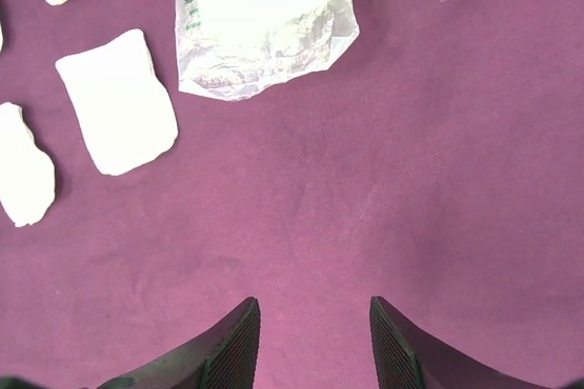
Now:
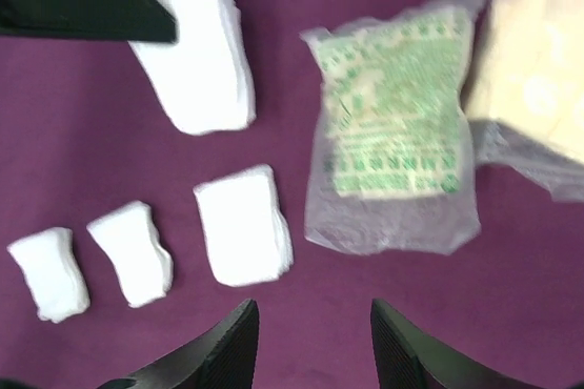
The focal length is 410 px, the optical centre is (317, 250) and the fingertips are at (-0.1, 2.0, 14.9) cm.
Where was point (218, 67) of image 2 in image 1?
out of view
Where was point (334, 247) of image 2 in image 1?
[213, 96]
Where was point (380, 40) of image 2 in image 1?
out of view
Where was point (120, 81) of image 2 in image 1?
out of view
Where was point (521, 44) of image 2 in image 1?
out of view
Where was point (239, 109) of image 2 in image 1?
out of view
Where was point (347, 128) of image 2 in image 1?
out of view
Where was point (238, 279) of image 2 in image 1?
[124, 167]
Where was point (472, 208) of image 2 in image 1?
[349, 10]
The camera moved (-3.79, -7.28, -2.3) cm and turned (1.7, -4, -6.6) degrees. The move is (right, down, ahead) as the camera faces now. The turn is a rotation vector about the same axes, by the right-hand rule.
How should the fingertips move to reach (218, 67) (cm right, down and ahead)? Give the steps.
Same point in image 1: out of view, so can't triangulate
Depth by eye: about 21.6 cm
Right of the camera: about -5.3 cm
Down from the camera: about -9.8 cm
From the fingertips = (right, down, depth) - fingertips = (-5.3, -9.8, 21.6) - (-0.1, 2.0, 14.9) = (-5.2, -11.8, 6.7) cm
Would closing now pinch that exact spot? no
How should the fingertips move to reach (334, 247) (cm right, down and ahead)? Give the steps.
Same point in image 1: (213, 96)
Lens distortion: small
With the camera's turn undone = (213, 96) rotated by (-1.7, 4, 6.6) degrees = (261, 103)
Parallax in y = 103 - 247 = -144 px
Pixels from centre = 103 - 250 = -147 px
Depth = (focal length * move down - pixels from centre * move ahead) / parallax = (410 * (-7.28) - (-147) * (-2.3)) / (-144) = (-2984.8 - 338.1) / (-144) = -3322.9 / (-144) = 23.1 cm
Right of the camera = (x - centre x) * depth / focal length = (334 - 317) * 23.1 / 410 = 1.0 cm
Down from the camera = (y - centre y) * depth / focal length = (247 - 250) * 23.1 / 410 = -0.2 cm
From the fingertips = (right, down, depth) - fingertips = (1.0, -0.2, 23.1) - (-0.1, 2.0, 14.9) = (1.1, -2.2, 8.2) cm
Would closing now pinch that exact spot? no
